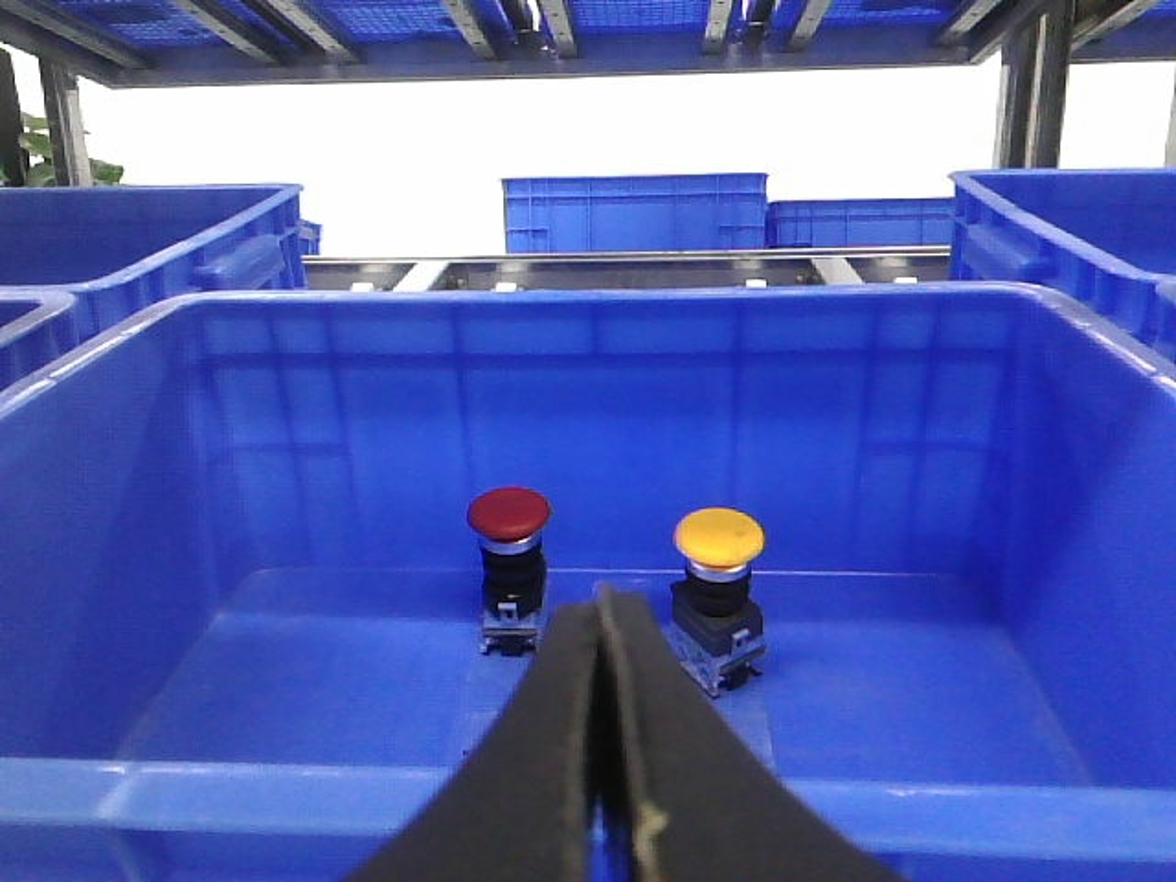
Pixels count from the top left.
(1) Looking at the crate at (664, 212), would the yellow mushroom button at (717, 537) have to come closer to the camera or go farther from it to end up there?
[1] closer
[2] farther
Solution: [2]
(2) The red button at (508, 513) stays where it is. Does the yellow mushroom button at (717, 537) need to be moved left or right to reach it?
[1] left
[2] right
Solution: [1]
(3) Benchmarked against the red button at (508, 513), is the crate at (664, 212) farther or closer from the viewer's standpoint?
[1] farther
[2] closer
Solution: [1]
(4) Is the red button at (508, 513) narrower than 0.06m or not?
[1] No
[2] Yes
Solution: [2]
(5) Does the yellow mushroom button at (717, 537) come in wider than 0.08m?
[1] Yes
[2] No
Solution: [2]
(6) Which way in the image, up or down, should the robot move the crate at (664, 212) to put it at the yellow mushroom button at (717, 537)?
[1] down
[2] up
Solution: [1]
